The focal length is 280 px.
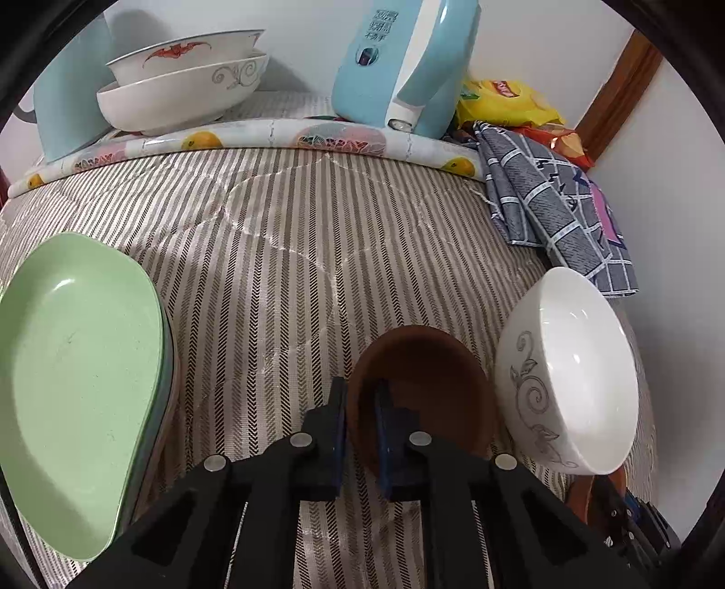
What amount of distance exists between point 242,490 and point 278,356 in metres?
0.07

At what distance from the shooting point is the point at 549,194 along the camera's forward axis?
18.2 centimetres

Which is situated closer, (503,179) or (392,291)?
(392,291)

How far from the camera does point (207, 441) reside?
104mm

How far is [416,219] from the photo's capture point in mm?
205

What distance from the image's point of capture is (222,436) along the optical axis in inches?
4.22

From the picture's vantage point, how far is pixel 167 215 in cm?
15.2

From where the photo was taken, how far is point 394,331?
119 mm

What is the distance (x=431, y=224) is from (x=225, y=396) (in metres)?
0.19

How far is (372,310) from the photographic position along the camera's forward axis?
15.6 centimetres

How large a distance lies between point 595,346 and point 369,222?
187 millimetres

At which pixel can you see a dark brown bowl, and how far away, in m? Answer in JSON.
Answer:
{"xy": [422, 390], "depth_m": 0.133}

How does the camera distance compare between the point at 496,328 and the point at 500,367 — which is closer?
the point at 500,367

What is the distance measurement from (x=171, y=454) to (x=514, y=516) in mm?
134

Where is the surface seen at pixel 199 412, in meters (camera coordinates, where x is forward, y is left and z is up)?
(0.109, 0.074, -0.045)

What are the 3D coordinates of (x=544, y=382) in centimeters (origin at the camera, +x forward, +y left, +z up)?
(9.3, -7.6, -2.7)

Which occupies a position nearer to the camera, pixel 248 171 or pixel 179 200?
pixel 179 200

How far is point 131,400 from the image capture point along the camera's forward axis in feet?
0.22
